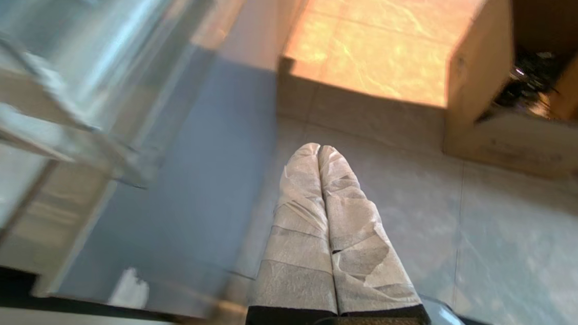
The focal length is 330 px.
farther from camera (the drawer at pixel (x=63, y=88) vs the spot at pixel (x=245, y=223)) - the spot at pixel (x=245, y=223)
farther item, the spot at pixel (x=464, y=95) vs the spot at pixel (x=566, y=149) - the spot at pixel (x=464, y=95)
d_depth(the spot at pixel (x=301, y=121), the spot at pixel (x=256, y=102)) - 0.490 m
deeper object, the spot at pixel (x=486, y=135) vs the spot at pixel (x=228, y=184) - the spot at pixel (x=486, y=135)
